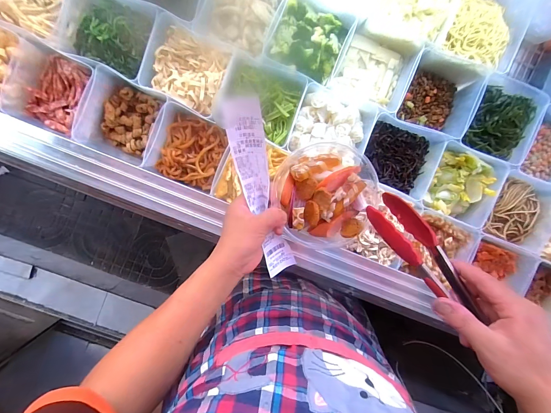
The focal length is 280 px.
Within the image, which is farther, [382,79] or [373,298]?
[382,79]

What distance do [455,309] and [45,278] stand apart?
1487 millimetres

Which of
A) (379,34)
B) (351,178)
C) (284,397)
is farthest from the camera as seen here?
(379,34)

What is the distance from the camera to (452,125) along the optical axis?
0.711m

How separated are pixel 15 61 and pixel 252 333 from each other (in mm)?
740

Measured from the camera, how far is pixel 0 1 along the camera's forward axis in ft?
1.946

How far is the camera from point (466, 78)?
69.7cm

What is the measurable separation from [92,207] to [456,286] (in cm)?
146.7

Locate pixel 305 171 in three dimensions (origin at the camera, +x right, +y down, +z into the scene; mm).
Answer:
(46, -54, 417)

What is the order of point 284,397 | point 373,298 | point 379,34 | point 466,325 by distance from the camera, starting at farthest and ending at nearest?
1. point 379,34
2. point 373,298
3. point 466,325
4. point 284,397

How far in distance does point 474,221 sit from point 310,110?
0.533 metres

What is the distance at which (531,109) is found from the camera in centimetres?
67.4

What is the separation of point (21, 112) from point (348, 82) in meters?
0.760

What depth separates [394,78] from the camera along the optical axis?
70.1cm

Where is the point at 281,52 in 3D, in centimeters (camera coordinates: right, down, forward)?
(1.5, -36.2, 64.5)

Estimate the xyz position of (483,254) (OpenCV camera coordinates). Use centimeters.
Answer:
(58.3, 13.4, 76.9)

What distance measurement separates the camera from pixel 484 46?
63.4cm

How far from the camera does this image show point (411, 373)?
1.585 metres

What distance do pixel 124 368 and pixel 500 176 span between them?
0.889m

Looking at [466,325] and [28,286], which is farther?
[28,286]

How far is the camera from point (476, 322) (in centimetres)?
31.2

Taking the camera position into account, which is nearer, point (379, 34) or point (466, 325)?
point (466, 325)

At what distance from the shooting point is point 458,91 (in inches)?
28.74
